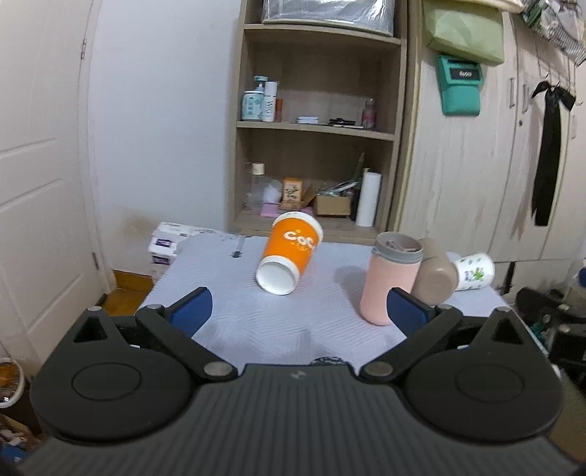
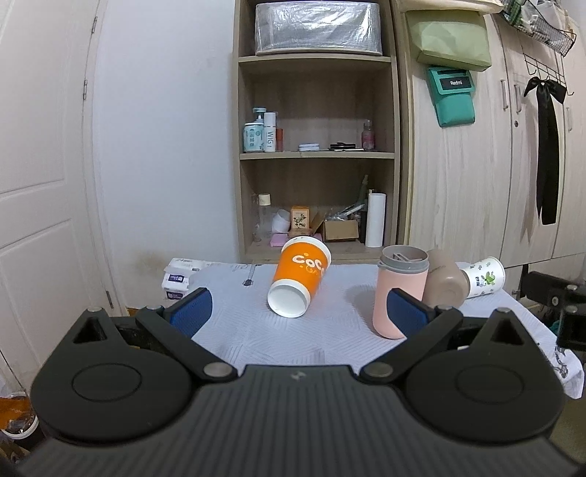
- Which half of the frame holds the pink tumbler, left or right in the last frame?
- right
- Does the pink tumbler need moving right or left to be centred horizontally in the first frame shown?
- left
